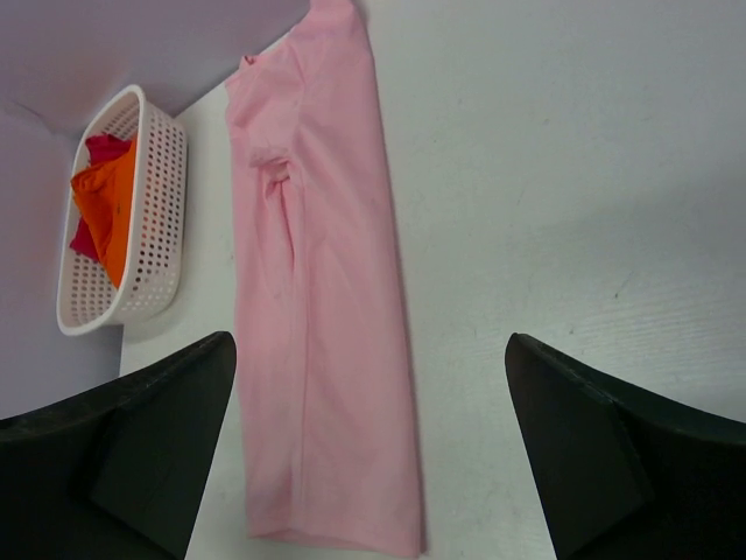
Is the pink cloth located at (324, 387) found on the right side of the jaws from the camera's view? Write 1 for yes and 0 for no.
0
How far from the camera would you say the pink cloth located at (324, 387) is? Roughly is fine. Tell me briefly.
Close to 433 mm.
